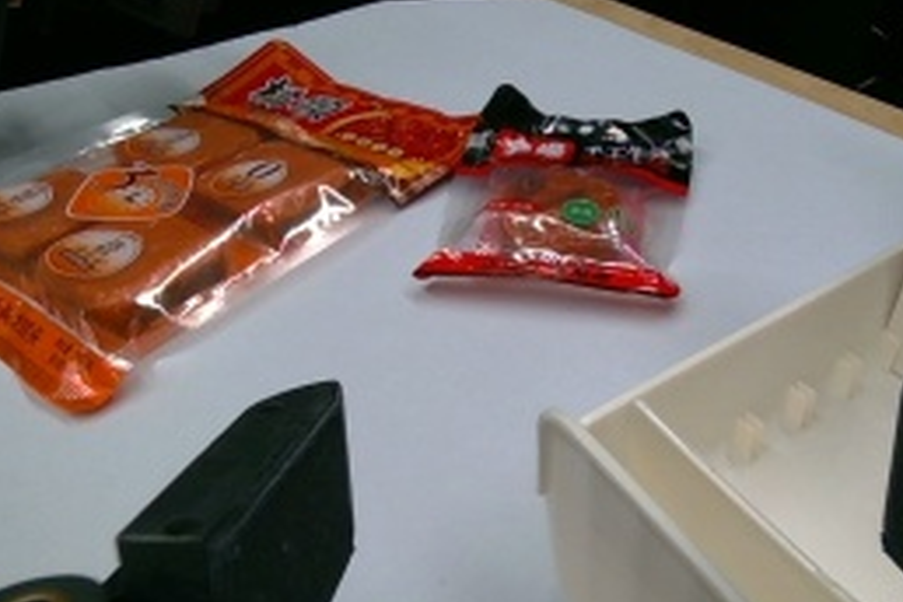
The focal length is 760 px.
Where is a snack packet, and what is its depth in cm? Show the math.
Location: (572, 187)
Edge pixels: (457, 181), (679, 207)
Apparent size = √((679 − 457)² + (207 − 181)²) = 224 px
Physical size ≈ 11.2 cm
Distance from the camera = focal length × physical size / apparent size = 760 × 11.2 / 224 = 38.0 cm
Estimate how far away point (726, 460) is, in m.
0.245
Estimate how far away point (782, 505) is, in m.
0.241
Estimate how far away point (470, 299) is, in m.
0.324
